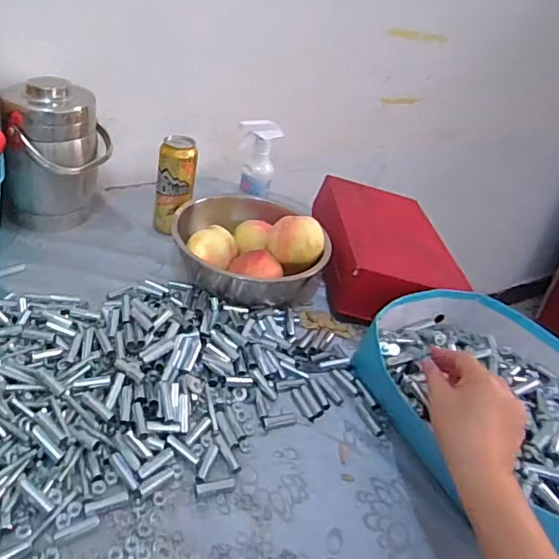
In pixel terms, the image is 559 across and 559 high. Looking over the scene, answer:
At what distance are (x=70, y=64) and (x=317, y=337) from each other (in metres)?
0.665

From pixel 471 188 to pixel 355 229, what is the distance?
1566 mm

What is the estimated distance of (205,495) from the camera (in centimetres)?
52.5

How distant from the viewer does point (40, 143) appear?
72.9 centimetres

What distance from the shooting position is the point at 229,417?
59.6 centimetres

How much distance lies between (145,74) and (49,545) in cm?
79.8

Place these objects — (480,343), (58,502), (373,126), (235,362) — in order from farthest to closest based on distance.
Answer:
(373,126), (480,343), (235,362), (58,502)

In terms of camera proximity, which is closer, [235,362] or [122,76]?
[235,362]

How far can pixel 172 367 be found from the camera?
58.6 cm

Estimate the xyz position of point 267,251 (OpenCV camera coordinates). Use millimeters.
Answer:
(-22, -48, 775)

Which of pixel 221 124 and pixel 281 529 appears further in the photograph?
pixel 221 124

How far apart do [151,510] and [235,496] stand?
8.2 centimetres

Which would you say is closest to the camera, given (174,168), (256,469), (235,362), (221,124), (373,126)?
(256,469)

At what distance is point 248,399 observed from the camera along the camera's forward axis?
62.7 centimetres

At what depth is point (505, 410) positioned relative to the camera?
50.6 cm

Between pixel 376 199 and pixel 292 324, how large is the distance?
1.009ft

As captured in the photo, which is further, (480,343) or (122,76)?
(122,76)

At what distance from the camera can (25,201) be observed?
2.549ft

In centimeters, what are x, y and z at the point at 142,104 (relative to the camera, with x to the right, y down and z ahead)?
(-28.2, -35.8, 95.7)

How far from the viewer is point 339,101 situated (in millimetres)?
1208

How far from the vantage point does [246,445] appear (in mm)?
580

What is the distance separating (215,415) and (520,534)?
28.7 centimetres

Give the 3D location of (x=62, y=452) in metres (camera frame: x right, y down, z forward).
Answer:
(-0.212, 0.162, 0.499)
